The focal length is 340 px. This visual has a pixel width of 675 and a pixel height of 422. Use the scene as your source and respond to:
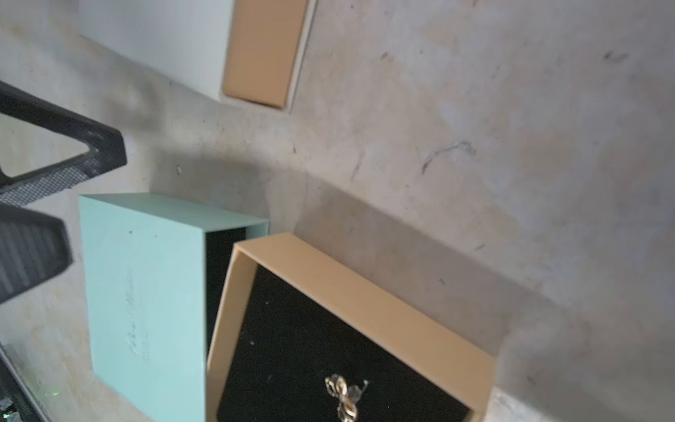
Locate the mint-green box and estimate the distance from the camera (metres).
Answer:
(140, 278), 0.145 metres

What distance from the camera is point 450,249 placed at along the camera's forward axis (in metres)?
0.113

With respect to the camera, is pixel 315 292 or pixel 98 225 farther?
pixel 98 225

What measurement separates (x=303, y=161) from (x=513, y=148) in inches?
2.97

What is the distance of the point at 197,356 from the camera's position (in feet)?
0.421

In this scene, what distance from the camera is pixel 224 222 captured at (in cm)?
13.7

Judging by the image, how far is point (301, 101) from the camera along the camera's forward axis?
0.139m

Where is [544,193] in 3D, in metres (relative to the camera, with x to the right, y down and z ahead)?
(0.059, -0.004, 0.099)

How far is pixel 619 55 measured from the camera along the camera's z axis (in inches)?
3.51

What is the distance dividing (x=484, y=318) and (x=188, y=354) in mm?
111

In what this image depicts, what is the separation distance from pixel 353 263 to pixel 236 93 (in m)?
0.070

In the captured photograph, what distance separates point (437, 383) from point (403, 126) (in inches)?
2.95

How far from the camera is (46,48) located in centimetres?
24.5

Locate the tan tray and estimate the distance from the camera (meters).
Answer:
(357, 285), 0.122 meters

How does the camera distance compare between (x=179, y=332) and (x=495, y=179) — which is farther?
(x=179, y=332)

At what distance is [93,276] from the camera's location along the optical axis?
0.166 meters

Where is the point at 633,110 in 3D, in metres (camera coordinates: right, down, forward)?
(0.073, -0.023, 0.088)

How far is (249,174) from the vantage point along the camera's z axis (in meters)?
0.157

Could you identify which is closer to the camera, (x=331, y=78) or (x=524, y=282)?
(x=524, y=282)
